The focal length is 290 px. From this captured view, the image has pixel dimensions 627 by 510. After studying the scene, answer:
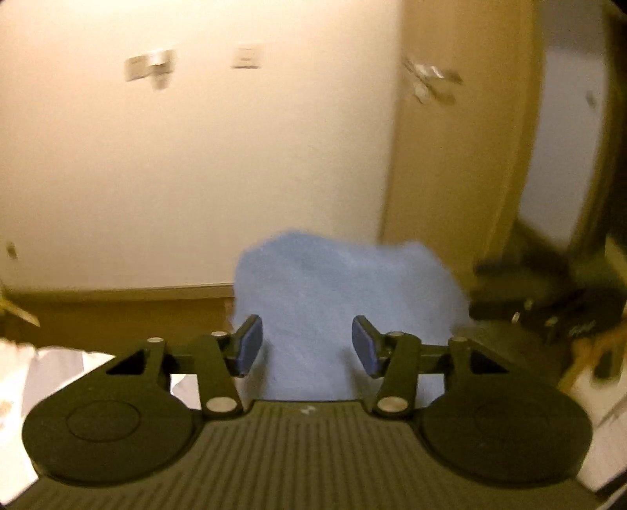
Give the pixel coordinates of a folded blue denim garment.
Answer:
(344, 297)

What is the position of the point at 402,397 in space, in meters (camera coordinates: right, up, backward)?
(0.023, -0.036, -0.064)

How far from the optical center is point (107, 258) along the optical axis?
1.17 m

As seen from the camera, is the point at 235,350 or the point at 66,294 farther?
the point at 66,294

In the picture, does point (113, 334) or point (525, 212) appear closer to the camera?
point (113, 334)

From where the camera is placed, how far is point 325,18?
0.81 metres

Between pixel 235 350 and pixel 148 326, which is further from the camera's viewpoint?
pixel 148 326

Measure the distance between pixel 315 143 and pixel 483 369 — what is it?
1114 millimetres

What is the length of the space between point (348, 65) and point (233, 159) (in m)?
0.57

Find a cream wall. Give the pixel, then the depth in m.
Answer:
(196, 157), 1.026 m

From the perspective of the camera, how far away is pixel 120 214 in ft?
3.52

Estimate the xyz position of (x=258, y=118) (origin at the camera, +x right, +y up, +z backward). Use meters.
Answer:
(-0.192, 0.494, -0.994)

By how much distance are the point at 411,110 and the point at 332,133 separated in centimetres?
34.2

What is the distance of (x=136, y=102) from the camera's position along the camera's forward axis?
84.6 cm

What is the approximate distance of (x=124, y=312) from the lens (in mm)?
1246

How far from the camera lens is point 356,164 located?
1171 mm

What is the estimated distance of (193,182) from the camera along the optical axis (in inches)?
42.32

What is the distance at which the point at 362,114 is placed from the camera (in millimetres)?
1054

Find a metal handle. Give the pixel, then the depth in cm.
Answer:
[434, 72], 75.3 cm

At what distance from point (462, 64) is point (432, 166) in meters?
0.40
